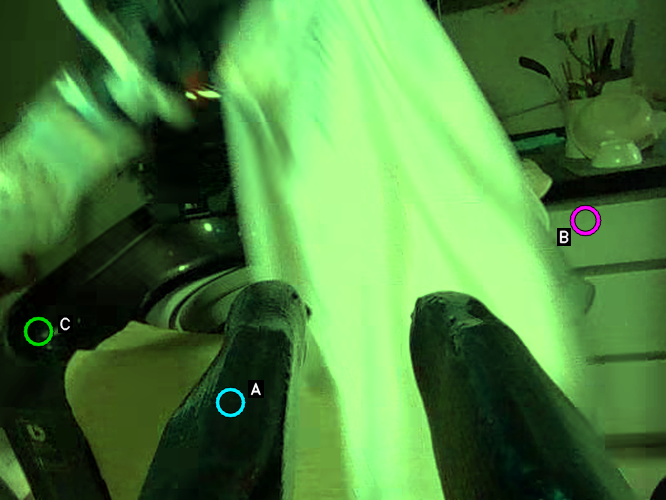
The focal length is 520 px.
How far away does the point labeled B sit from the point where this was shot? Its depth is about 84.5 centimetres.
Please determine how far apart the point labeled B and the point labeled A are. Approximately 89.1 centimetres.
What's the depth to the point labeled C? I'd say 56.6 centimetres.
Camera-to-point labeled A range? Approximately 6.3 centimetres.
